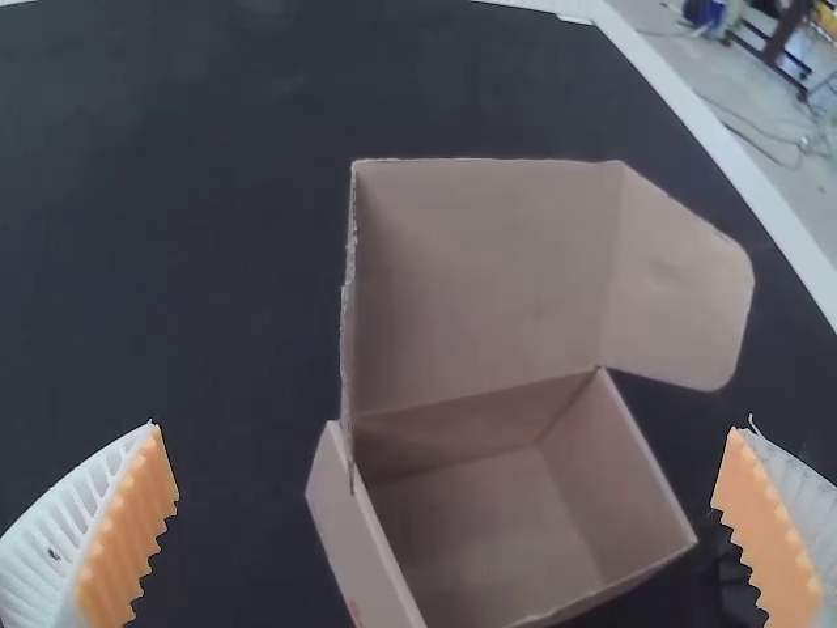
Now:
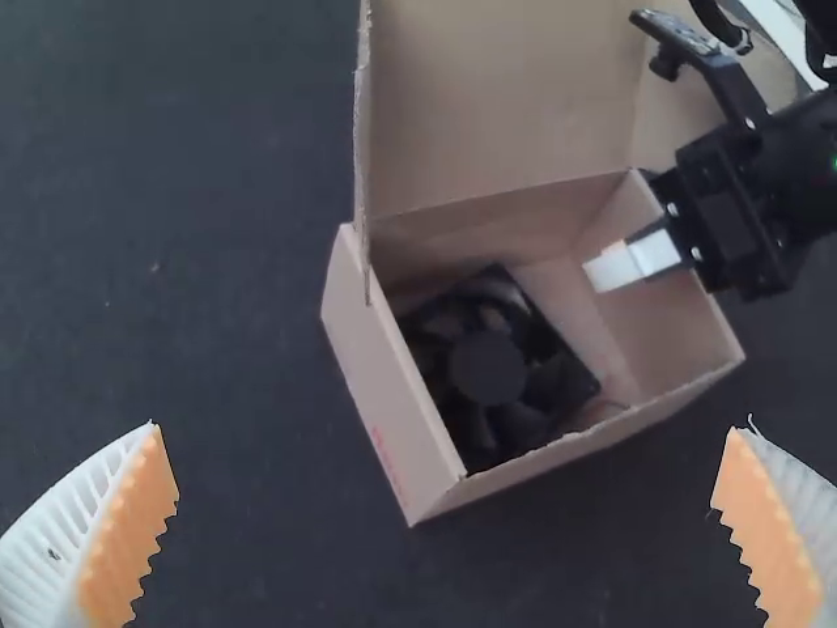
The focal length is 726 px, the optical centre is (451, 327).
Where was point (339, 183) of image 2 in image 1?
[327, 373]
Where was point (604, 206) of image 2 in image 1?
[575, 405]
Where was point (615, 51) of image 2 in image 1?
[590, 261]
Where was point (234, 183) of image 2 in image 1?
[229, 364]
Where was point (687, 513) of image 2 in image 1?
out of view
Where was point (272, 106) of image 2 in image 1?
[266, 290]
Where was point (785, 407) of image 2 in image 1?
[742, 582]
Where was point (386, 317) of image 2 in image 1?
[367, 507]
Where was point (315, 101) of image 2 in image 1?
[307, 288]
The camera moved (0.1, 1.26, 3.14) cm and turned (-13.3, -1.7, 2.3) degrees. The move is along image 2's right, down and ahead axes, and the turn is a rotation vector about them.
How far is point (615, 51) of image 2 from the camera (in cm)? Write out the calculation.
Match in image 1: (590, 261)
Lens distortion: too large to triangulate
Depth by eye ≈ 32.8 cm
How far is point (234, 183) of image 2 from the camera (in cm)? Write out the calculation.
Match in image 1: (229, 364)
Lens distortion: too large to triangulate
Depth by eye ≈ 41.8 cm
